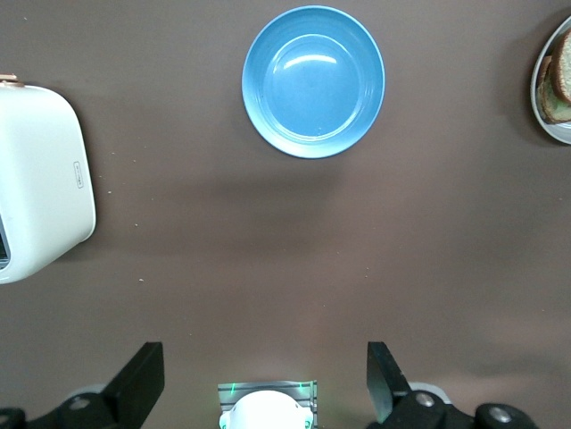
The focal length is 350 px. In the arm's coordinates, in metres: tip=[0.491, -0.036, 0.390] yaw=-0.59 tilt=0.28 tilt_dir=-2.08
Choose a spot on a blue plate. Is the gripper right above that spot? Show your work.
Blue plate: at (313, 80)
Where the gripper would land: (274, 167)
Offset right in the image ≈ 0.060 m
Offset up in the image ≈ 0.123 m
Image right, in the arm's axes = (cos(yaw), sin(yaw)) = (cos(-0.59), sin(-0.59)) = (0.831, -0.556)
Image up, in the arm's axes = (-sin(yaw), cos(yaw)) = (0.556, 0.831)
Move = offset right × image right + offset up × image up = 0.060 × (0.831, -0.556) + 0.123 × (0.556, 0.831) = (0.118, 0.069) m
Goal = tip + move = (0.491, -0.036) + (0.118, 0.069) = (0.609, 0.033) m
Distance to move = √(0.118² + 0.069²) = 0.137 m
Lined up (within 0.02 m)? 0.137 ≥ 0.02, so no
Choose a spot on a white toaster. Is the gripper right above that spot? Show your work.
White toaster: at (39, 183)
Where the gripper would land: (274, 167)
Offset right in the image ≈ -0.278 m
Offset up in the image ≈ 0.016 m (measured in the arm's xy plane; from this camera angle, the point appears below the landing spot)
Image right, in the arm's axes = (cos(yaw), sin(yaw)) = (cos(-0.59), sin(-0.59)) = (0.831, -0.556)
Image up, in the arm's axes = (-sin(yaw), cos(yaw)) = (0.556, 0.831)
Move = offset right × image right + offset up × image up = -0.278 × (0.831, -0.556) + 0.016 × (0.556, 0.831) = (-0.222, 0.168) m
Goal = tip + move = (0.491, -0.036) + (-0.222, 0.168) = (0.269, 0.132) m
Distance to move = √((-0.222)² + 0.168²) = 0.278 m
Lined up (within 0.02 m)? 0.278 ≥ 0.02, so no
